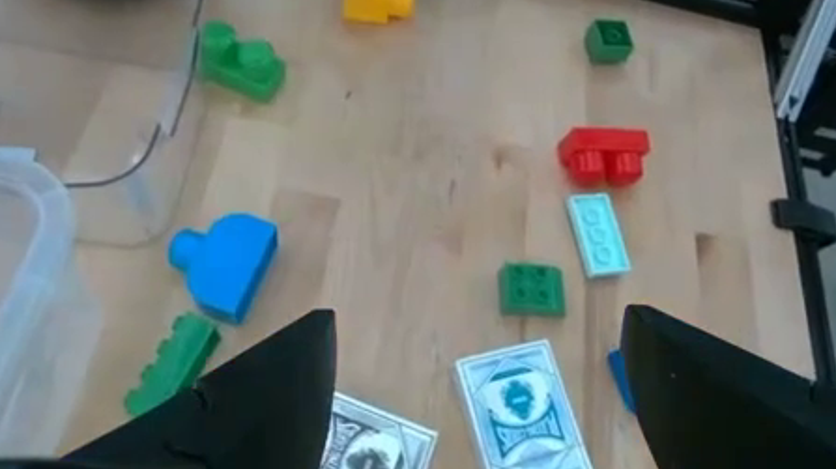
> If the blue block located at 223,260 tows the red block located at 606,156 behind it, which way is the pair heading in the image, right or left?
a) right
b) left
b
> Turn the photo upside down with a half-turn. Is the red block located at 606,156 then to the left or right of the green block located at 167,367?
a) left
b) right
a
